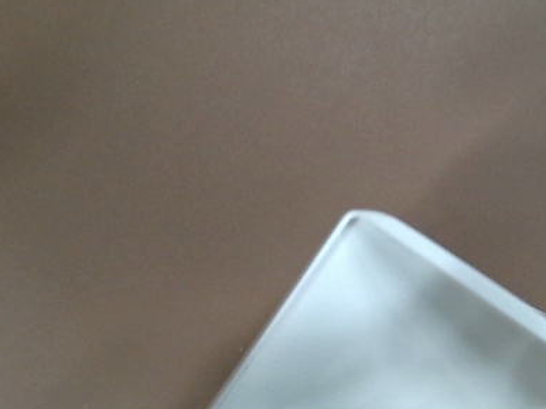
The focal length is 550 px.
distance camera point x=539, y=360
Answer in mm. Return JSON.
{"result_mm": 154}
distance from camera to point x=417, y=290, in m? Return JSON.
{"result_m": 0.159}
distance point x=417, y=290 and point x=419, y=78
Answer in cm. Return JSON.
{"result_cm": 17.7}
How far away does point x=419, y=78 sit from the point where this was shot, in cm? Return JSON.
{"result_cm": 30.4}
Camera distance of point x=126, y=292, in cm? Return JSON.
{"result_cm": 31.2}
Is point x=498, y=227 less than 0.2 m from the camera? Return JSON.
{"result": false}
